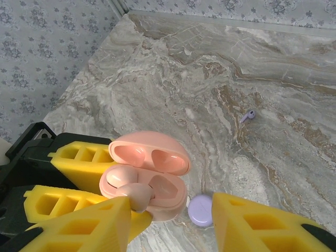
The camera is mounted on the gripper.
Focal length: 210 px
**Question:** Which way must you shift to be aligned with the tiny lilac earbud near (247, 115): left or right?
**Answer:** right

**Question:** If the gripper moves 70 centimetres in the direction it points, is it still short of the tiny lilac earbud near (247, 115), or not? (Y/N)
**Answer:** N

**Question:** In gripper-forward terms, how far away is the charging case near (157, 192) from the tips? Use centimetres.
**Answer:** 1.5

